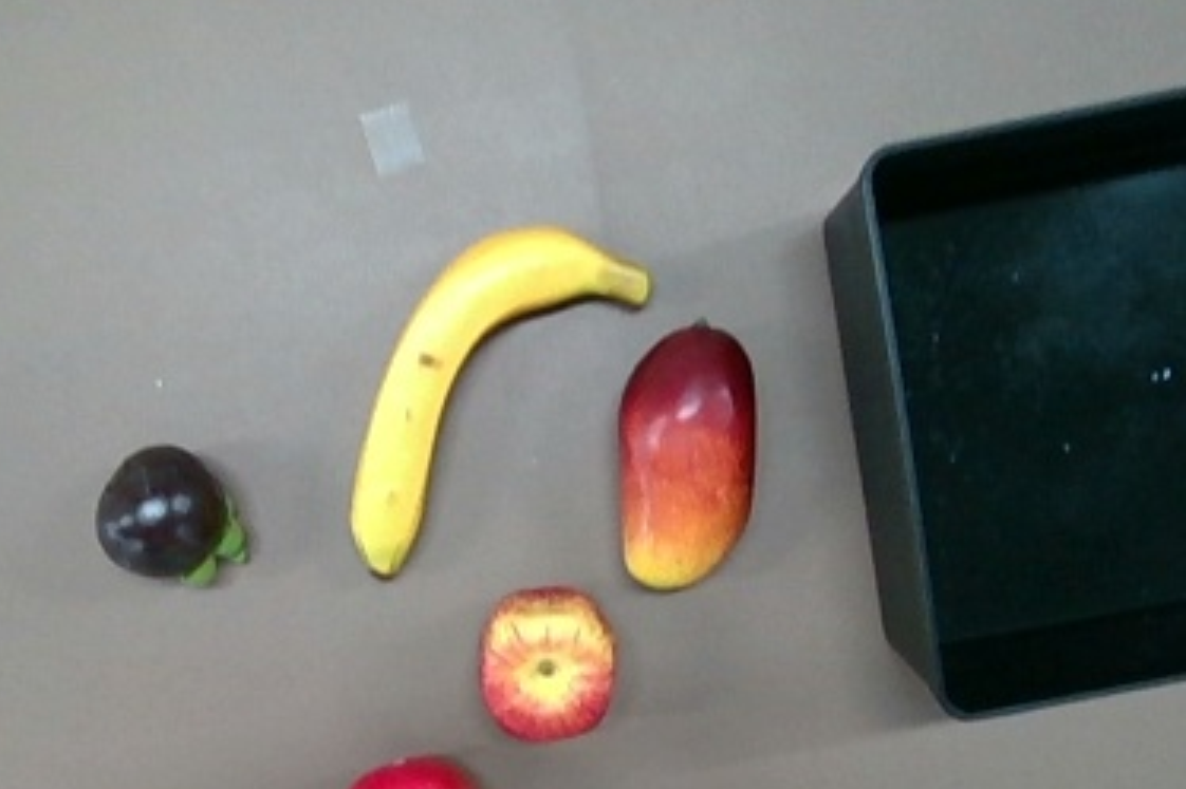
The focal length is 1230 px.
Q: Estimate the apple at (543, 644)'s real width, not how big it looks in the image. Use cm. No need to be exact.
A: about 6 centimetres
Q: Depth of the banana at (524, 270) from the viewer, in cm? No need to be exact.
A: about 56 centimetres
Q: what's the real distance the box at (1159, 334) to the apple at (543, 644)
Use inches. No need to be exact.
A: about 13 inches
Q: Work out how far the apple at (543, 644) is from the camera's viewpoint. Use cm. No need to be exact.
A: about 56 centimetres
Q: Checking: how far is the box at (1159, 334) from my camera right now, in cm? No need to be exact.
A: about 59 centimetres
